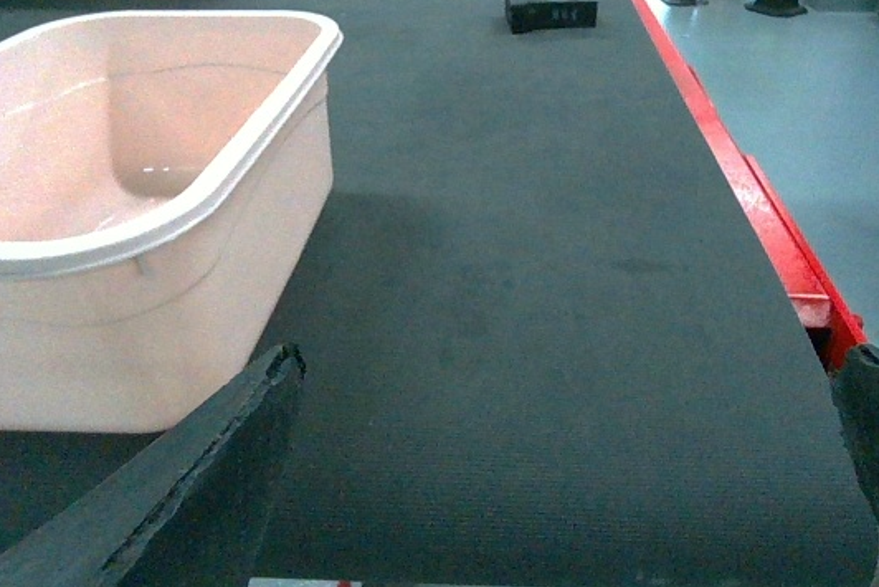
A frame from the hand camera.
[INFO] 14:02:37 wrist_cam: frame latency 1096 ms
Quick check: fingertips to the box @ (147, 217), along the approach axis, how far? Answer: 15.0 centimeters
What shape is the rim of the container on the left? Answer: Rectangular with rounded corners
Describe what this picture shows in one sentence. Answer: Two dark gripper fingers frame a dark flat surface with a red edge on the right, a pale open plastic bin on the left and a small black object at the far end.
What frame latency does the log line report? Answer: 1096 ms
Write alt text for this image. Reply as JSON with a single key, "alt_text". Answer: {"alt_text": "A pale plastic bin on a dark surface with a red edge, seen between two dark gripper fingers."}
